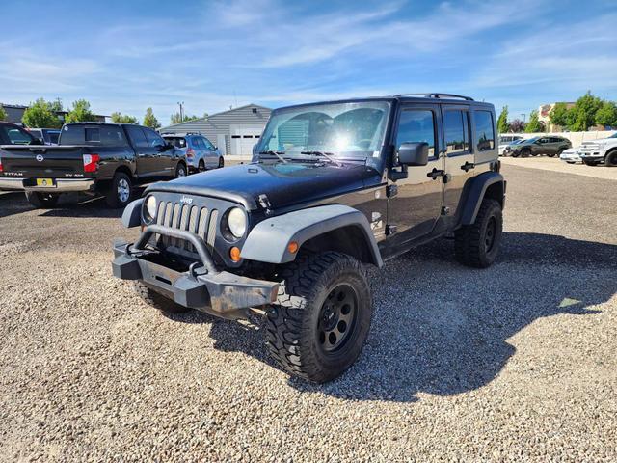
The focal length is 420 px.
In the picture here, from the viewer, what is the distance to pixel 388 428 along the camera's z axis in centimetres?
235

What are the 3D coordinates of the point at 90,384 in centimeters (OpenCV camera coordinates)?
(-144, 101, 277)

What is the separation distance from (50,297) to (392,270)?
12.0 feet

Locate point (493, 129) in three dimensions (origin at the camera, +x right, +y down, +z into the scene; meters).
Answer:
(2.33, -1.28, 5.31)

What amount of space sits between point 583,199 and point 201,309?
10679 mm

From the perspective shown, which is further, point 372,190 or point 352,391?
point 372,190

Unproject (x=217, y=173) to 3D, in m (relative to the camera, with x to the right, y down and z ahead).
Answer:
(-0.74, -0.47, 3.40)

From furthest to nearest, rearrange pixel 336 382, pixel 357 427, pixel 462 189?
pixel 462 189
pixel 336 382
pixel 357 427

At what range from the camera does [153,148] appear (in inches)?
408

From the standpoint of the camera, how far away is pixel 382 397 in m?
2.63

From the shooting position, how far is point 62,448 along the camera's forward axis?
2.23m

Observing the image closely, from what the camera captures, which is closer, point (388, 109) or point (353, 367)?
point (353, 367)

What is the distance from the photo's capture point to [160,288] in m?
2.80

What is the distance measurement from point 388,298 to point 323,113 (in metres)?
1.88

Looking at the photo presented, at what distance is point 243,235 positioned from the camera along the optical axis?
2578 millimetres

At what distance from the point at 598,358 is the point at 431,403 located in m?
1.42

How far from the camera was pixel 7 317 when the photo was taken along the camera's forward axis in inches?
148

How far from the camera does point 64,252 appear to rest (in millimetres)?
5840

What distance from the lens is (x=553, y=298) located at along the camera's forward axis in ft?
13.5

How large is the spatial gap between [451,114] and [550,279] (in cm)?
213

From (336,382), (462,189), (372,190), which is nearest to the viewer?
(336,382)

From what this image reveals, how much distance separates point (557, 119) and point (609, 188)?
6308cm

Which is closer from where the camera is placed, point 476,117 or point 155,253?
point 155,253
